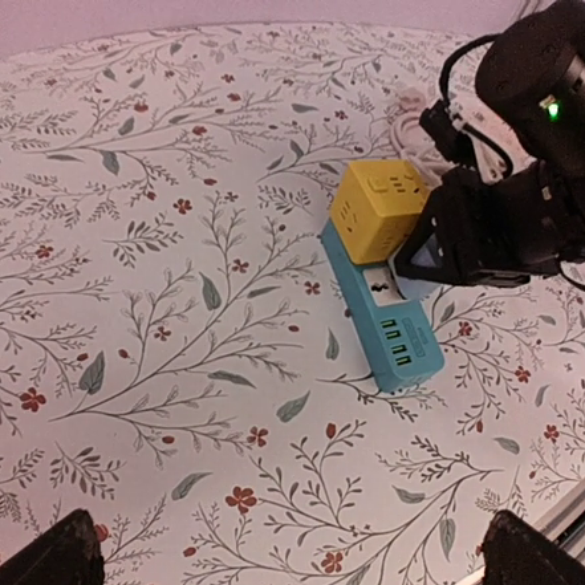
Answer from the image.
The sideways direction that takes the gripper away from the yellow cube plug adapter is left.
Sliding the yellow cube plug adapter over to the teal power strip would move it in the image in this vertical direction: down.
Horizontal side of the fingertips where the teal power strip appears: right
